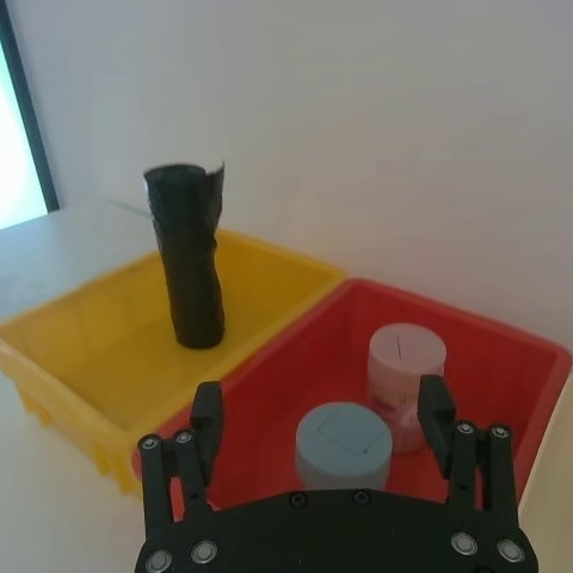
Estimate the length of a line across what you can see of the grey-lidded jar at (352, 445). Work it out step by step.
Actual size ~ 5.1 cm
Edge pixels: (295, 445), (392, 445)
Size in the image = 392 - 295 = 97 px
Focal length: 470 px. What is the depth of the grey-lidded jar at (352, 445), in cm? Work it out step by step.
Depth = focal length * actual size / size in the image = 470 * 5.1 / 97 = 24.7 cm
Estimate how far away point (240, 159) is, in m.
0.520
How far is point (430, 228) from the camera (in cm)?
41.2
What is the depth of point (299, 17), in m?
0.406
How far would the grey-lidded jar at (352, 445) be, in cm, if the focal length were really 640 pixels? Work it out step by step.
Depth = focal length * actual size / size in the image = 640 * 5.1 / 97 = 33.6 cm
